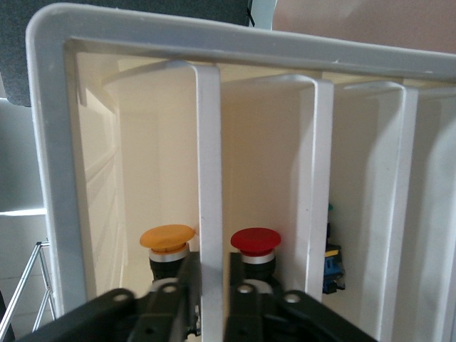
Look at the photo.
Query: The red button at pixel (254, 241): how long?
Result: roughly 38 millimeters
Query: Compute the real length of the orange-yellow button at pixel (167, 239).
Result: roughly 34 millimeters
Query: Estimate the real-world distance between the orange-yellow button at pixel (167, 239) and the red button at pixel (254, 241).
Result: roughly 66 millimeters
